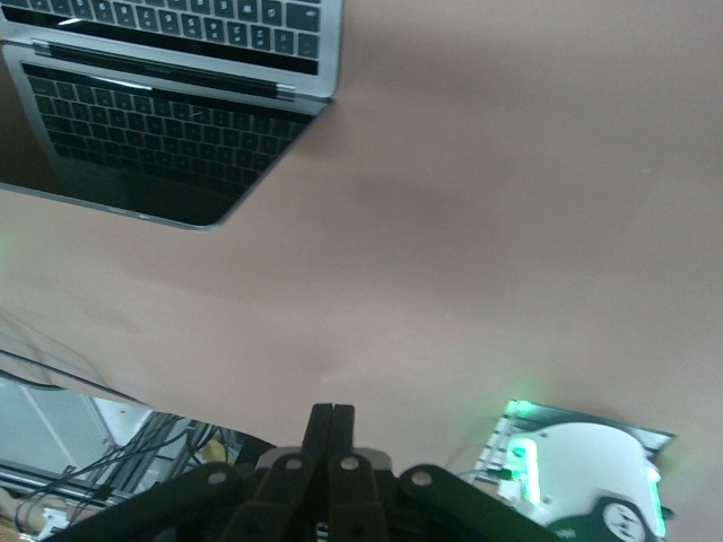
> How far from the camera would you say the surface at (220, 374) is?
25.2 inches.
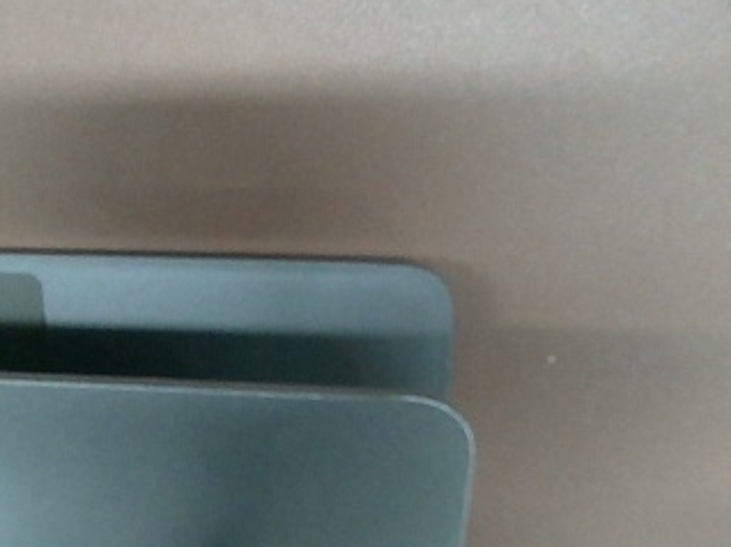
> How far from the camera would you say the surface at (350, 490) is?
5.7 inches.
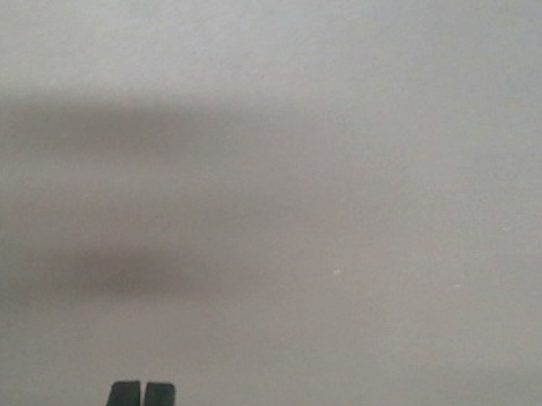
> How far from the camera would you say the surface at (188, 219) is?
14.3 inches.
